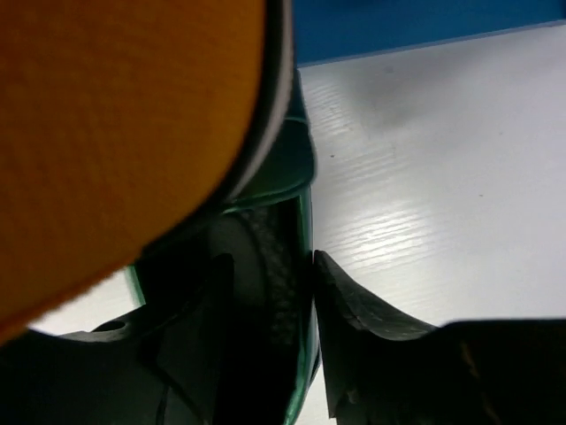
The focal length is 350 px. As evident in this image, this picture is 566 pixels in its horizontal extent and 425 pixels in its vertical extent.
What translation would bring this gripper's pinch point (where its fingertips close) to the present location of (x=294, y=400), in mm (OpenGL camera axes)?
(9, -63, -4)

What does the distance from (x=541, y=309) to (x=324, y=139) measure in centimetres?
18.6

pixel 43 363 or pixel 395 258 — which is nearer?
pixel 43 363

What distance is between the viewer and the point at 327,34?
0.615ft

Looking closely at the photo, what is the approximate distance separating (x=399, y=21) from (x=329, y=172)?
89 mm

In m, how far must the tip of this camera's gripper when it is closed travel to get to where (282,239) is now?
0.010

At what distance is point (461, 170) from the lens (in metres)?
0.212

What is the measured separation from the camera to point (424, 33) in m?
0.187

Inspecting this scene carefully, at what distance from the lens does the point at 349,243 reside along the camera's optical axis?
0.741 feet

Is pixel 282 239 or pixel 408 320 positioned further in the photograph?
pixel 282 239

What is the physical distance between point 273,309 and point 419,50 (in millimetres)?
163

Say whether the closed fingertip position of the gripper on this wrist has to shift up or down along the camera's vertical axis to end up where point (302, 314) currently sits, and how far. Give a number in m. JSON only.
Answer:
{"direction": "down", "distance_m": 0.025}

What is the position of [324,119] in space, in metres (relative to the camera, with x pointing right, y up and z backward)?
(0.023, 0.056, -0.207)

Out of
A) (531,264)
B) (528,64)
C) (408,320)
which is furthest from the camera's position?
(531,264)

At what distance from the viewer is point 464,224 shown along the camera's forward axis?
220mm

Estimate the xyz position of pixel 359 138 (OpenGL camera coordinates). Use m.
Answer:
(0.045, 0.046, -0.209)

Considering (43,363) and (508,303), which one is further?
(508,303)

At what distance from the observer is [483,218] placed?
0.718 feet

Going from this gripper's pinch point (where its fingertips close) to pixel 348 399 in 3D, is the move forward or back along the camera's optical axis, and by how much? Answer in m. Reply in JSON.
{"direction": "back", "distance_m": 0.078}

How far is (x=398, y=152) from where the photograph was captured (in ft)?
0.690

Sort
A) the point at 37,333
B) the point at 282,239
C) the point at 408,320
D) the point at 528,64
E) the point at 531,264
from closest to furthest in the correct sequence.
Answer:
the point at 37,333, the point at 408,320, the point at 282,239, the point at 528,64, the point at 531,264

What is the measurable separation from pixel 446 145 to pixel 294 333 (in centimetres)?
14.2

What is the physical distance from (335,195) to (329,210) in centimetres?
1.0

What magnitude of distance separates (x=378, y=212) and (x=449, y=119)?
6.9cm

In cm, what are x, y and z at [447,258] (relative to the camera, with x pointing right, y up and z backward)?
(10.6, -2.8, -22.6)

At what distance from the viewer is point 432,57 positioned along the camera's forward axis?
0.196 metres

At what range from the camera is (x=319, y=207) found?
22.0cm
